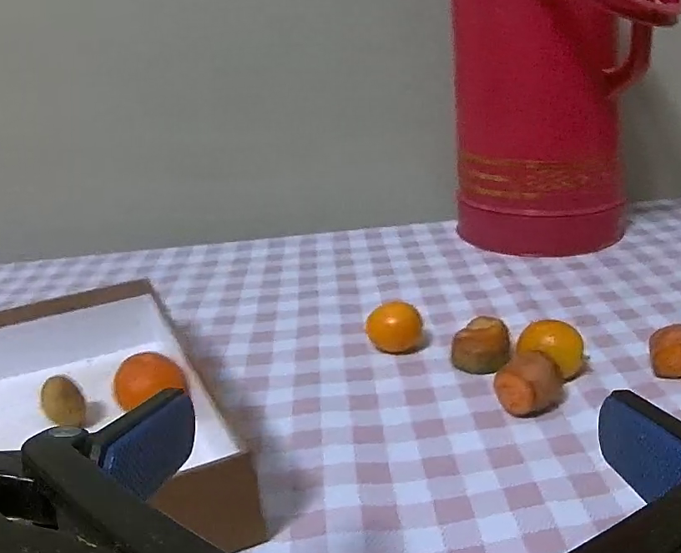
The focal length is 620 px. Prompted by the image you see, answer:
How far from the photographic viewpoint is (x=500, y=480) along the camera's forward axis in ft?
0.831

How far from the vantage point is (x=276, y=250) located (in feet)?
1.846

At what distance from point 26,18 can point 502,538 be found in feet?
2.065

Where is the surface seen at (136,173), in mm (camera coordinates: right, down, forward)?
(-211, -103, 612)

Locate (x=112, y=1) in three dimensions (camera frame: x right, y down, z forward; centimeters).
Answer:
(-23.3, -26.9, 55.1)

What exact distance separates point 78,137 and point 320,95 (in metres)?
0.256

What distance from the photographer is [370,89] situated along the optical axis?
0.588m

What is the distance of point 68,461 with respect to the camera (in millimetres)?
89

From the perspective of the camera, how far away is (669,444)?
0.100m

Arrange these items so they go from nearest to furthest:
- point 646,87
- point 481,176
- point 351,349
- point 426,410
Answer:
point 426,410 → point 351,349 → point 481,176 → point 646,87

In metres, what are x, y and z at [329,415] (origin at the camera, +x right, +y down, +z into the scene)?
(-0.006, 0.071, 0.316)

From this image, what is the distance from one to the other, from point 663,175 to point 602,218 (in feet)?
0.686

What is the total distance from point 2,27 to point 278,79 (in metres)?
0.309

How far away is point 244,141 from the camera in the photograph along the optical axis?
1.982ft

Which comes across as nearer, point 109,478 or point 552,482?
point 109,478

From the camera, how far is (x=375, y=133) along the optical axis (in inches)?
23.77

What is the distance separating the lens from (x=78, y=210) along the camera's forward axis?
2.047 feet

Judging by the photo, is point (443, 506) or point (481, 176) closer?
point (443, 506)

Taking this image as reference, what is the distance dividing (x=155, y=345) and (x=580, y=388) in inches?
10.25

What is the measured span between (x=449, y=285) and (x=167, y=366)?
22.9cm

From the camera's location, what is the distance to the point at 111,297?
1.257 feet

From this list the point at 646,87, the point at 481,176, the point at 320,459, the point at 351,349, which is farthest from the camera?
the point at 646,87

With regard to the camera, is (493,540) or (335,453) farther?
(335,453)
